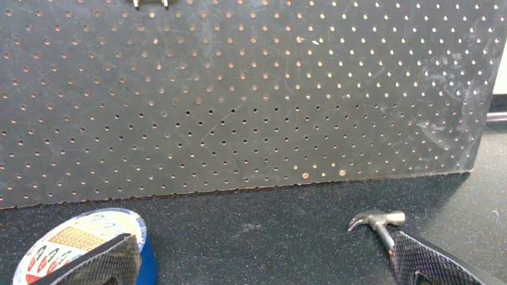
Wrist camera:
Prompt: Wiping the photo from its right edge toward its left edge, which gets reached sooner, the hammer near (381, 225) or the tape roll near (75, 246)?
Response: The hammer.

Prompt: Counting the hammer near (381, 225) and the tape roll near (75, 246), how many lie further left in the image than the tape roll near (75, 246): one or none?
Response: None.

